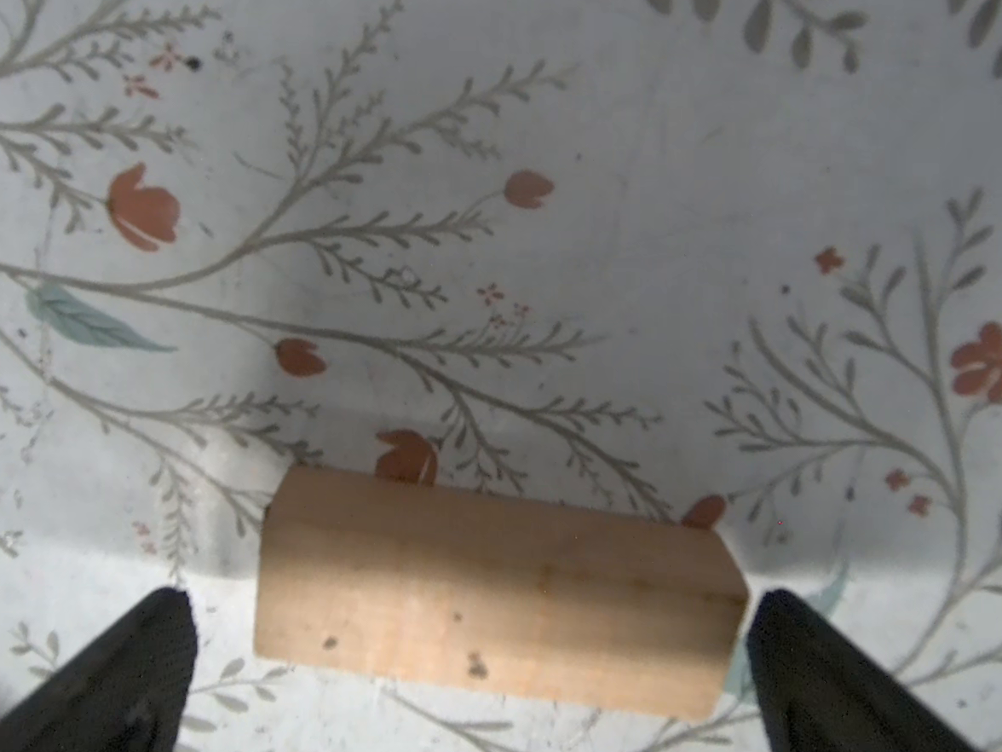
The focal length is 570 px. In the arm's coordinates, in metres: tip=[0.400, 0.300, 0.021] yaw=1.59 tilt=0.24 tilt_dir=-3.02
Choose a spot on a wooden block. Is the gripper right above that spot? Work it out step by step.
Wooden block: at (432, 585)
Going straight down, the gripper lands at: (468, 620)
Offset right in the picture ≈ -0.006 m
Offset up in the picture ≈ 0.010 m
Picture right, in the arm's axes = (cos(yaw), sin(yaw)) = (cos(1.59), sin(1.59)) = (-0.019, 1.000)
Picture up, in the arm's axes = (-sin(yaw), cos(yaw)) = (-1.000, -0.019)
Move = offset right · picture right + offset up · picture up = -0.006 · (-0.019, 1.000) + 0.010 · (-1.000, -0.019) = (-0.010, -0.006) m
Goal = tip + move = (0.400, 0.300) + (-0.010, -0.006) = (0.390, 0.294) m
Length of the move = √((-0.010)² + (-0.006)²) = 0.012 m
Lined up (within 0.02 m)? 0.012 < 0.02, so yes
